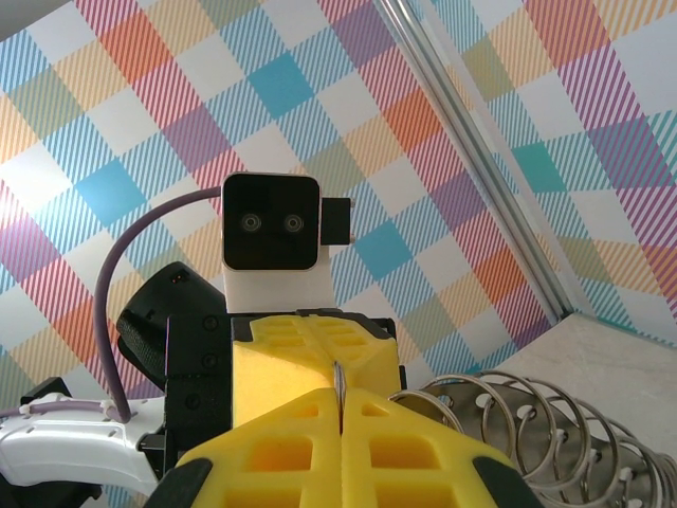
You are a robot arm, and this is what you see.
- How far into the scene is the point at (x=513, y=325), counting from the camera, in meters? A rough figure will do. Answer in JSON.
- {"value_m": 0.85}
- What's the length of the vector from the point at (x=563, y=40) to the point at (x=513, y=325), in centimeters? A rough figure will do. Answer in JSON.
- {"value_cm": 55}
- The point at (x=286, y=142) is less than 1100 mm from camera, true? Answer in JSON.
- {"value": true}
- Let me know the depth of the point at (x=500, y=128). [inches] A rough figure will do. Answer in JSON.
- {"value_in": 27}
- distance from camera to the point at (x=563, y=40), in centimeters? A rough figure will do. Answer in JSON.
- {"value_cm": 48}
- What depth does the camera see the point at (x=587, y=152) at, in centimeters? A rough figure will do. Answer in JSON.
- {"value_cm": 55}
